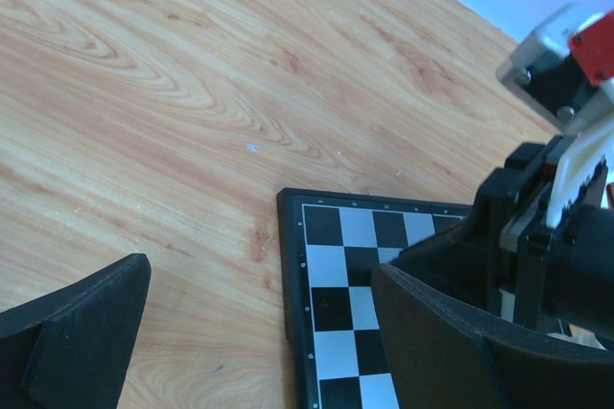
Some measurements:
I'm aiming for the chessboard near (345, 231): left or right from here?
Options: left | right

right

Compute the distance along the gripper's forward axis from the finger tips to the chessboard near (345, 231).
Options: 8.5 inches | 4.3 inches

4.3 inches

